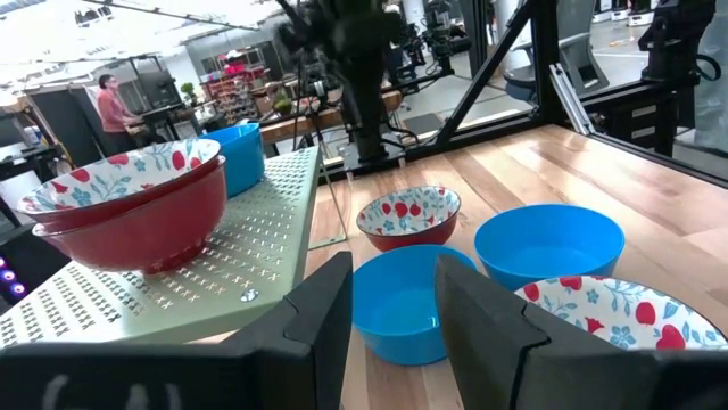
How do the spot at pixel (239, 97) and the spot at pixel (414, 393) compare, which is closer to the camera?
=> spot at pixel (414, 393)
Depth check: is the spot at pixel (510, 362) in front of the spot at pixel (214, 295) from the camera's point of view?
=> yes
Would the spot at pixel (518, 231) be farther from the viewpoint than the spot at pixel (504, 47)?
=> no
